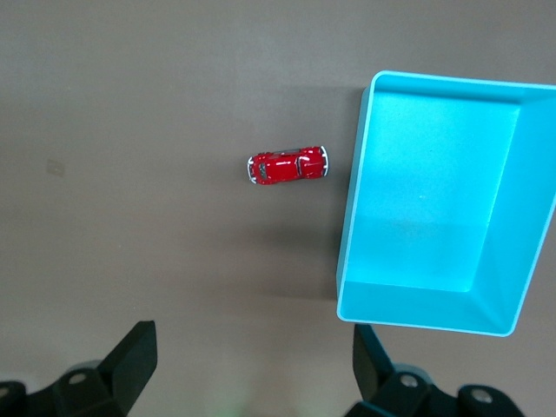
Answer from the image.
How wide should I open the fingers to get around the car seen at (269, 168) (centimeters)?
4.4
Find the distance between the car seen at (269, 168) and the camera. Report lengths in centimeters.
47.2
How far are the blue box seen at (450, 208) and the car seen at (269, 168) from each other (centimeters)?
28.4
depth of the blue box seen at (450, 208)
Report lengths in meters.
0.513
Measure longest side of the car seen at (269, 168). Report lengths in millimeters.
117
